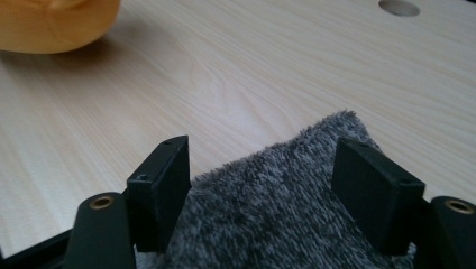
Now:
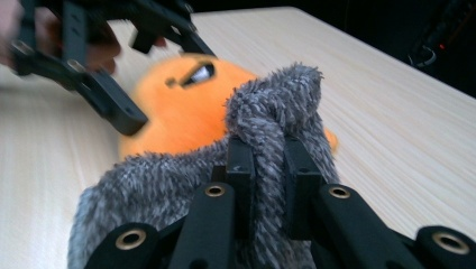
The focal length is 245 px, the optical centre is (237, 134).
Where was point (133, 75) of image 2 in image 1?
out of view
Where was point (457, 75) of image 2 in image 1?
out of view
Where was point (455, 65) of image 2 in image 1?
out of view
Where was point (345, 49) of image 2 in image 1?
out of view
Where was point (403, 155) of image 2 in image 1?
[265, 15]
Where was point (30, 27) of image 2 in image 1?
out of view
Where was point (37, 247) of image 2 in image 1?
out of view
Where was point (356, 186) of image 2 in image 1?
[214, 42]
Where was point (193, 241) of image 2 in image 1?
on the gripper
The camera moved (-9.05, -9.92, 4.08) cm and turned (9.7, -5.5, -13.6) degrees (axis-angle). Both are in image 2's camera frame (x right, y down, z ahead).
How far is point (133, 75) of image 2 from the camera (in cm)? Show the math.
Match in image 1: out of view, so can't triangulate
Estimated depth: about 31.9 cm
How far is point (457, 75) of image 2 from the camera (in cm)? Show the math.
Match in image 1: out of view, so can't triangulate
Estimated depth: about 146.5 cm
